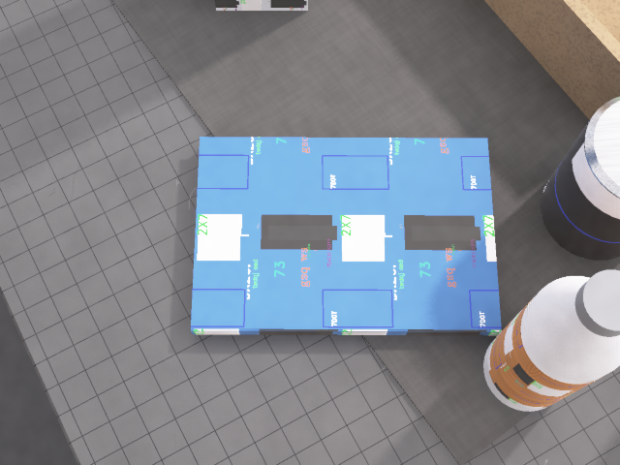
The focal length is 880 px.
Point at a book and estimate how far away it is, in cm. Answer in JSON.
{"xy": [344, 237], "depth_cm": 59.7}
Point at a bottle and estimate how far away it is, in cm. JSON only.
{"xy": [557, 342], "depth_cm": 44.8}
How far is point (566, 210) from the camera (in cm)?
56.9
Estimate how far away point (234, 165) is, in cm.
61.5
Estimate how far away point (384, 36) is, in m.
0.665
